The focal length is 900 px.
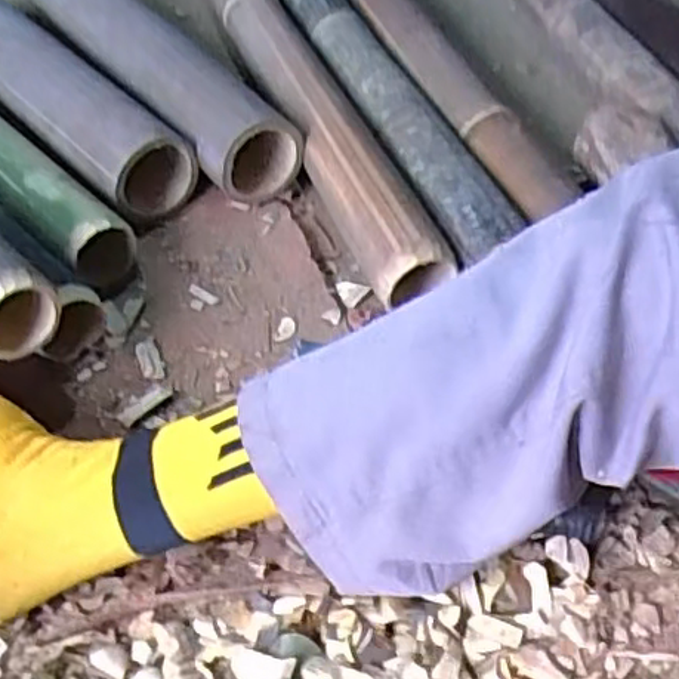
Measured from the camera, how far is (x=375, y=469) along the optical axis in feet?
1.465

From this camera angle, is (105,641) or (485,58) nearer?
(105,641)

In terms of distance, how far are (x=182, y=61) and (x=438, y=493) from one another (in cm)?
49.8

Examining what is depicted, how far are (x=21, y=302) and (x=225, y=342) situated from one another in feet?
0.502

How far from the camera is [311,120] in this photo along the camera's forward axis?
2.440 feet

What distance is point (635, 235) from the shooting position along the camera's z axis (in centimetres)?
39.7

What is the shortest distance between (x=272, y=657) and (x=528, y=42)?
2.188 feet

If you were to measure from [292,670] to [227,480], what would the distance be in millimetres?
107

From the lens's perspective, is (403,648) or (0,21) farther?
(0,21)

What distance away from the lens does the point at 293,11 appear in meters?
0.898

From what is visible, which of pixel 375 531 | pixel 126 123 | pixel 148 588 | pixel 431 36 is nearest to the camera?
pixel 375 531

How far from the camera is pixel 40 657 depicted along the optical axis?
480 mm

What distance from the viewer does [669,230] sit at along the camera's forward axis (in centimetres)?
38.9

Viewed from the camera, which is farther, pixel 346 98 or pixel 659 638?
pixel 346 98

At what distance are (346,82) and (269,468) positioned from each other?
44.7 cm

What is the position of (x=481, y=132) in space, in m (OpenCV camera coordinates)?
(0.115, -0.167, 0.729)

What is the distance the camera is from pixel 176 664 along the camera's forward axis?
48.8 centimetres

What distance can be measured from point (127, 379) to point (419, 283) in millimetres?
216

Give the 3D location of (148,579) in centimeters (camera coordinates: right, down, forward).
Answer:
(-11.1, 13.9, 51.8)

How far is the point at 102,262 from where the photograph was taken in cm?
66.7

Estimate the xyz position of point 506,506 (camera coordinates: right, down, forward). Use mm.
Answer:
(81, 81, 440)

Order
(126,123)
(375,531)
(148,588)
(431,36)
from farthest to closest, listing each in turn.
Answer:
1. (431,36)
2. (126,123)
3. (148,588)
4. (375,531)

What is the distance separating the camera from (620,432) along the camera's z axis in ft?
1.380
